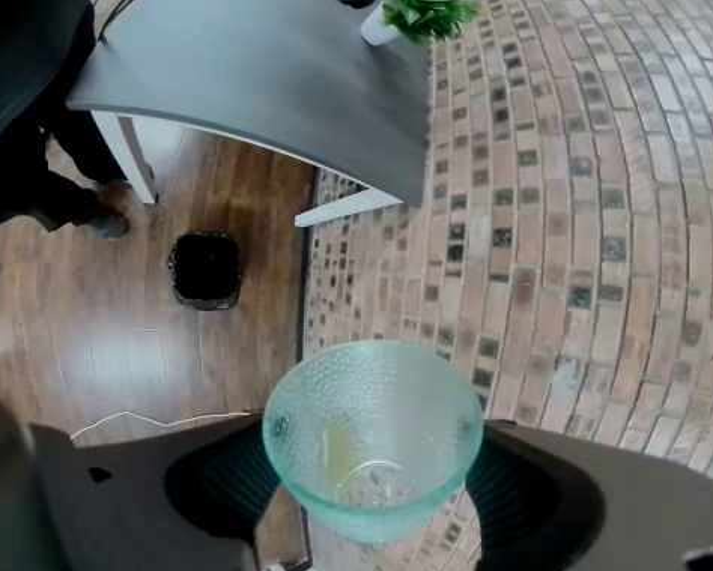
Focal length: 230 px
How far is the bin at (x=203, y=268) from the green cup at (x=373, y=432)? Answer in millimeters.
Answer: approx 1050 mm
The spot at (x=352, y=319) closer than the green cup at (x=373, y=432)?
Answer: no
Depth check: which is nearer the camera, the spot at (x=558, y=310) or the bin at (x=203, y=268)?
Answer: The spot at (x=558, y=310) is the nearer one.
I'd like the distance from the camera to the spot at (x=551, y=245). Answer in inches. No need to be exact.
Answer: I'd estimate 15 in.
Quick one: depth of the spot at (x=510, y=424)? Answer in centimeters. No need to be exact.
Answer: Estimated at 6 cm.
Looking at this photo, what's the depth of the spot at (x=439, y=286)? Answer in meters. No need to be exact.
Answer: The spot at (x=439, y=286) sits about 0.58 m away.
